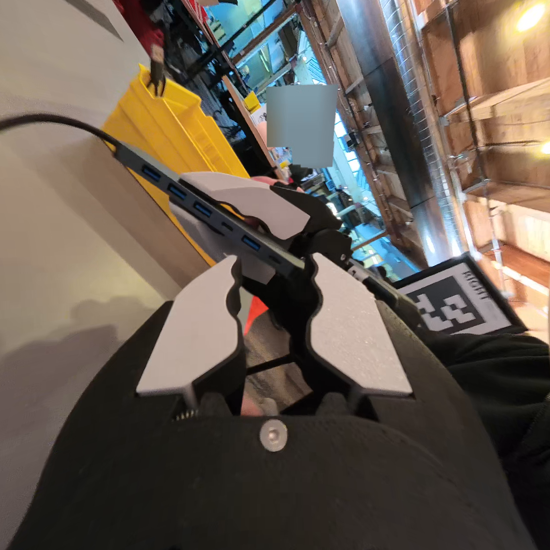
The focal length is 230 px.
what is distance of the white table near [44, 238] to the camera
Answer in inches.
About 7.3 in.

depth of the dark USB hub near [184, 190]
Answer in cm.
About 13.6 cm.

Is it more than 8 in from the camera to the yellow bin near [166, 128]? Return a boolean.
True

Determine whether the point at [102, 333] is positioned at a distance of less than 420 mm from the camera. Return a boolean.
True

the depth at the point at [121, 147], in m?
About 0.135 m.

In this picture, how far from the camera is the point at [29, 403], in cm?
About 13.8 cm.

